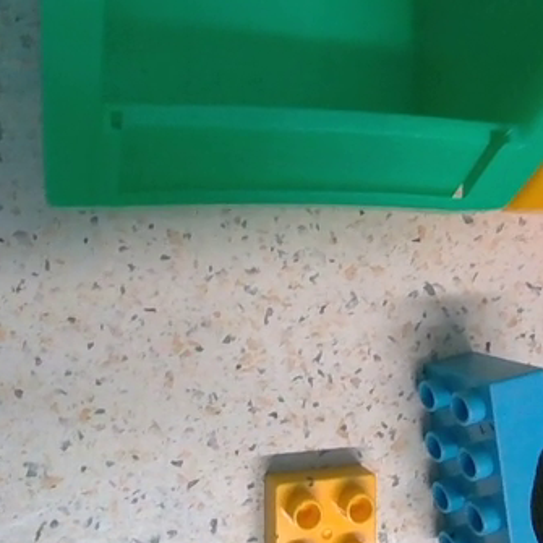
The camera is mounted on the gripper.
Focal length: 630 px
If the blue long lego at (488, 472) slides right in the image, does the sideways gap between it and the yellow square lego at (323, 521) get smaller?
No
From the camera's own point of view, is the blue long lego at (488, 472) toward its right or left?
Right
